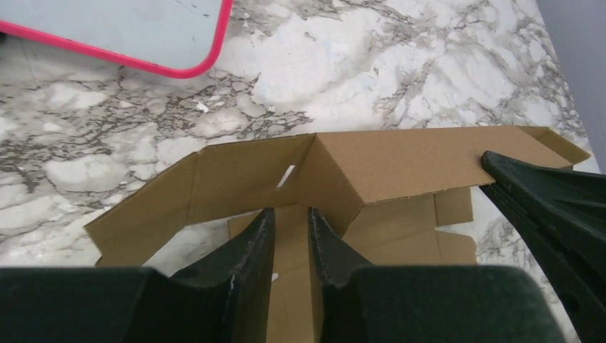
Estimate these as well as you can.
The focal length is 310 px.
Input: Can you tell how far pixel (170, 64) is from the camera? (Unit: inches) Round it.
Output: 7 inches.
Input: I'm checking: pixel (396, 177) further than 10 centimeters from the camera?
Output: Yes.
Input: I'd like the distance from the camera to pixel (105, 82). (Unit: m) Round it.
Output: 0.20 meters.
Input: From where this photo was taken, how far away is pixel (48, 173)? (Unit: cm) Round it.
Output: 17 centimeters.
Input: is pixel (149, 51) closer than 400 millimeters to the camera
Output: Yes.
